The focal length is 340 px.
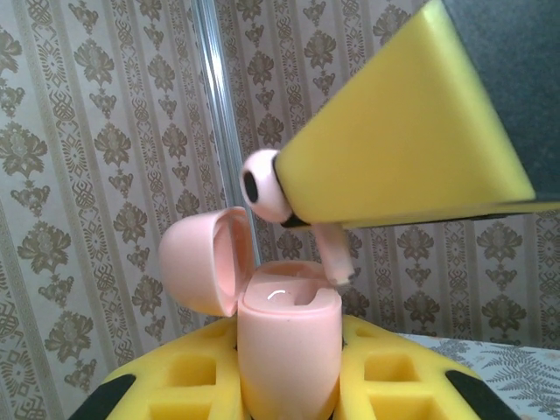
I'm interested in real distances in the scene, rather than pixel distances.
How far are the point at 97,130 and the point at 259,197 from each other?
1.915ft

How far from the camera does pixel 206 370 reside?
6.9 centimetres

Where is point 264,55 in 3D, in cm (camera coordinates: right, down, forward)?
(-4.0, -33.7, 73.8)

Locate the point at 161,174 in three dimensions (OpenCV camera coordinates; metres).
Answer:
(-0.236, -0.070, 0.659)

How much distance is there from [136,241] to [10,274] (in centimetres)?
19.1

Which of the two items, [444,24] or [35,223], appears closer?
[444,24]

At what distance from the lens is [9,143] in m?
0.444

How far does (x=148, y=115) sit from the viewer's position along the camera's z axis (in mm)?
641

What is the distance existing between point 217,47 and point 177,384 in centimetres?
82.7

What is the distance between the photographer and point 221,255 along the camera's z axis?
7.7 cm

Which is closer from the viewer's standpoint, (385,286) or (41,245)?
(41,245)

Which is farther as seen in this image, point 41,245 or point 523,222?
point 523,222

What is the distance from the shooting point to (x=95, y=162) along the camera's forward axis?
546 millimetres

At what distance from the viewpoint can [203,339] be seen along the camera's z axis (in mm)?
75

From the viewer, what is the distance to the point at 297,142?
0.063m

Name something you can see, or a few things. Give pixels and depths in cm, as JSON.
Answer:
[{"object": "earbud", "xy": [267, 185], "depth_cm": 6.4}, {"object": "charging case", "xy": [289, 351], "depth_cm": 5.7}]

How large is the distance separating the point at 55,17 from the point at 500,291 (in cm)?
85.9

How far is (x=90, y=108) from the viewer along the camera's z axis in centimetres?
54.3
